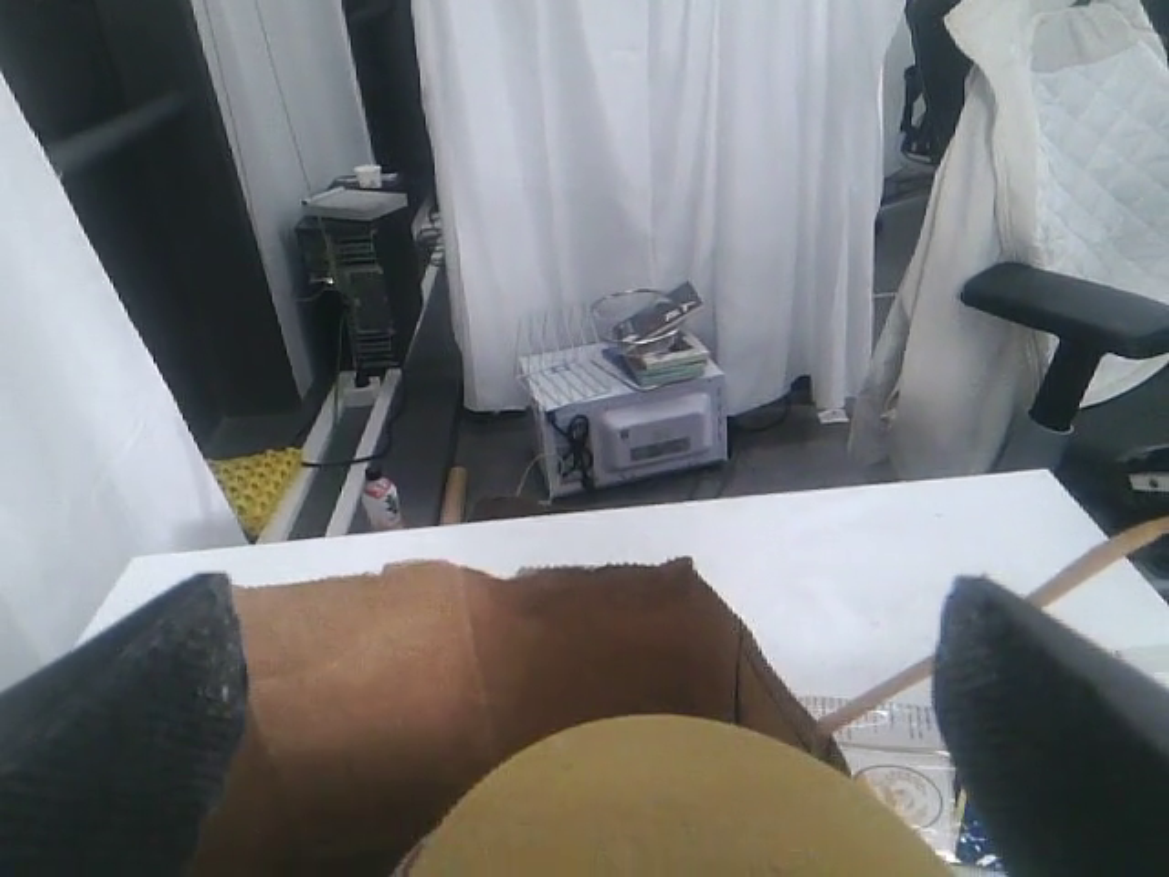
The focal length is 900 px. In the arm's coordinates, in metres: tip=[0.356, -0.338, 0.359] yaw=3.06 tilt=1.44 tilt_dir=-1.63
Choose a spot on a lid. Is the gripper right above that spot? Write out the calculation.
Lid: pixel (676, 804)
Spot straight below the gripper: (633, 832)
Gap right in the picture ~ 0.007 m
Gap up in the picture ~ 0.005 m
Picture right, in the arm's axes = (cos(yaw), sin(yaw)) = (cos(3.06), sin(3.06)) = (-0.997, 0.082)
Picture up, in the arm's axes = (-sin(yaw), cos(yaw)) = (-0.082, -0.997)
Move = gap right * picture right + gap up * picture up = 0.007 * (-0.997, 0.082) + 0.005 * (-0.082, -0.997) = (-0.007, -0.004) m
Goal = tip + move = (0.356, -0.338) + (-0.007, -0.004) = (0.349, -0.342) m
Length of the move = sqrt((-0.007)**2 + (-0.004)**2) = 0.008 m
Lined up (within 0.02 m)? 0.008 < 0.02, so yes
